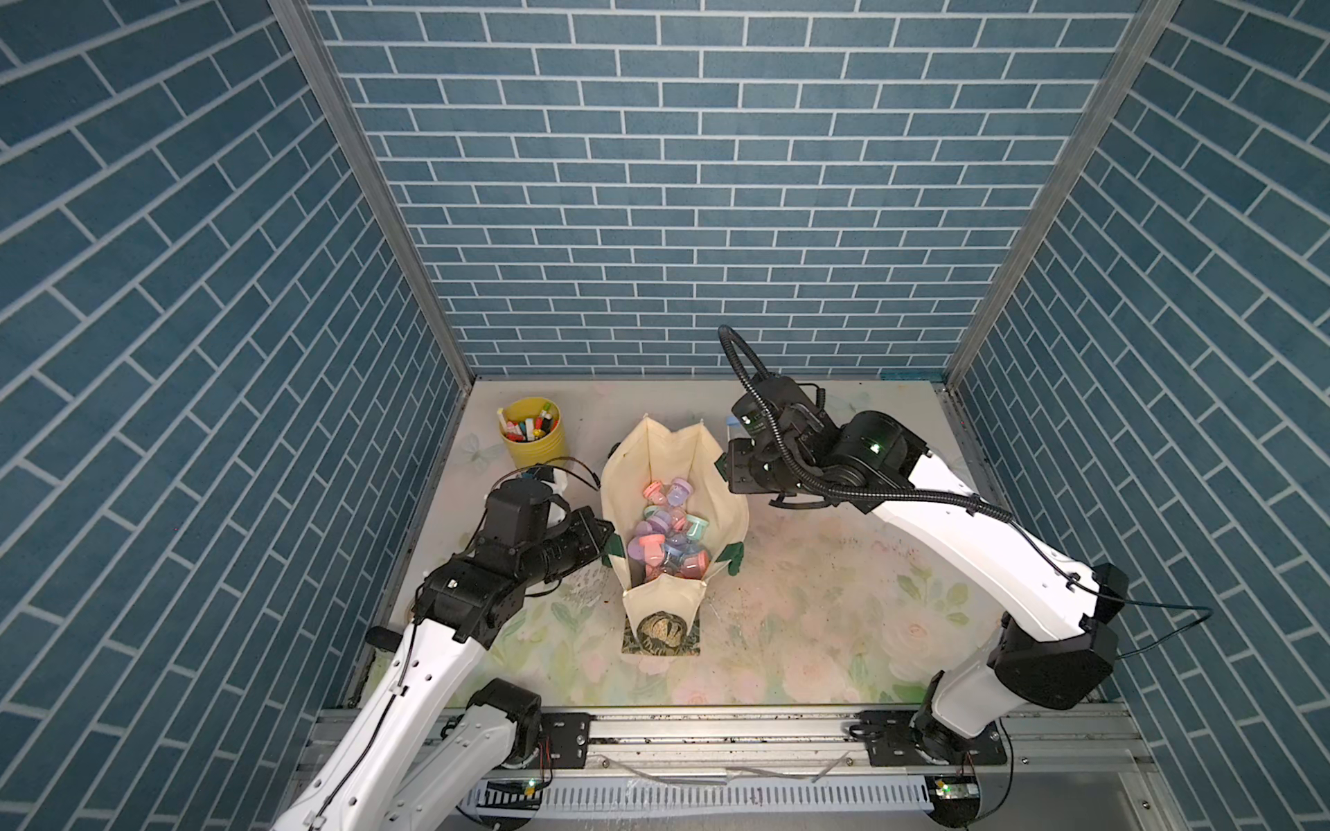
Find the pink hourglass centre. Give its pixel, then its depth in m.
(652, 489), 0.972 m
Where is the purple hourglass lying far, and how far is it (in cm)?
(677, 489), 95.2 cm
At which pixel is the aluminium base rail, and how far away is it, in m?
(615, 771), 0.735 m
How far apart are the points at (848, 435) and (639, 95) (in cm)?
66.0
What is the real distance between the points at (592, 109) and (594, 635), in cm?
85.7
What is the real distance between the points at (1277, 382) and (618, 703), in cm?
93.9
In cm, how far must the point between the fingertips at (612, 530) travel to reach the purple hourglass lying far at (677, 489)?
23.0
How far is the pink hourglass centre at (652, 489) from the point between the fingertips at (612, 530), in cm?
23.6
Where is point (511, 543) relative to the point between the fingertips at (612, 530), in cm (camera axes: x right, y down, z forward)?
-7.4, -3.0, -20.8
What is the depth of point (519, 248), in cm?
100.6
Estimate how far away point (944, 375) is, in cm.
126.9
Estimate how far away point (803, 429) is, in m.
0.482
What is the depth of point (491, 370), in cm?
125.7
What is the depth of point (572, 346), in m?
1.197
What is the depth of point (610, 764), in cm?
73.9
